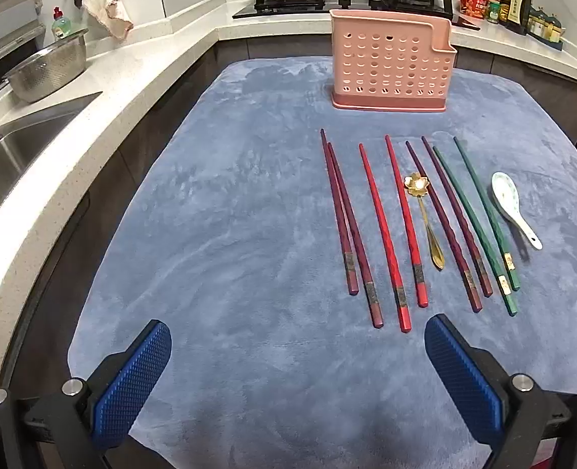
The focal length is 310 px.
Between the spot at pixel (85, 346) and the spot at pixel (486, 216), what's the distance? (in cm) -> 43.3
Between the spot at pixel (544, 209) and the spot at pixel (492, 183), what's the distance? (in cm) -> 8.8
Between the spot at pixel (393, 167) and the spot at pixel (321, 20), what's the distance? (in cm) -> 56.5
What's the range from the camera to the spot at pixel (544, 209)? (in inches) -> 11.3
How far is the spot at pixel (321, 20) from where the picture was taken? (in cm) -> 65.9
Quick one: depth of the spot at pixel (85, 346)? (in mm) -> 236
